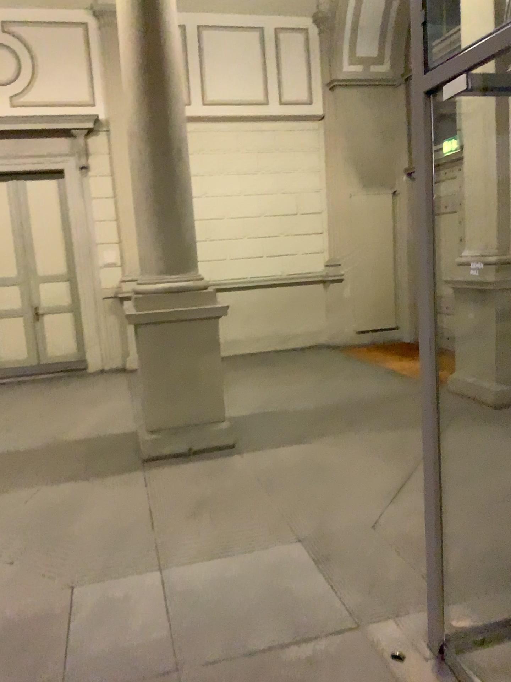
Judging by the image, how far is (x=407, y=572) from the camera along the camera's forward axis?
120 inches

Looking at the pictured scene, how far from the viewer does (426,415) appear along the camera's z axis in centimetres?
225

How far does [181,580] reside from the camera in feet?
10.2

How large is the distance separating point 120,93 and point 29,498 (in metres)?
3.44

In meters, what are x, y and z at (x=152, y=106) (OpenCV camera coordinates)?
(-0.88, -1.96, 4.89)

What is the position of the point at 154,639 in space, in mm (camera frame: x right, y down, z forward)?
(-466, 1425, 2645)

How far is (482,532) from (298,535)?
43.2 inches

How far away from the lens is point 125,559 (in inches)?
133

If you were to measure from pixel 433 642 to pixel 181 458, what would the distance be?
2.94 meters

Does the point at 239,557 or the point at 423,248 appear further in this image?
the point at 239,557

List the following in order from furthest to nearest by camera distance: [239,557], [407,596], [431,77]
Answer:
[239,557], [407,596], [431,77]

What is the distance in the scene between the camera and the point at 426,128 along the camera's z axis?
2146 mm

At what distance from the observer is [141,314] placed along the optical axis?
485cm

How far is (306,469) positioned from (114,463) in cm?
168

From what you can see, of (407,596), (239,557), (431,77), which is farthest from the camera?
(239,557)

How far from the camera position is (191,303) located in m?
4.99

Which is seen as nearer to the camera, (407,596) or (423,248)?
(423,248)

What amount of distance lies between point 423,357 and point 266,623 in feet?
4.94

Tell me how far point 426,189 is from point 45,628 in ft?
8.80

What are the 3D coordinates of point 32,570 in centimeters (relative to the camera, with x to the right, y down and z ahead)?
(-131, 139, 333)

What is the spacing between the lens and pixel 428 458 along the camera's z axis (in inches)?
90.7

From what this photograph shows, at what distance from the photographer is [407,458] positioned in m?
4.64
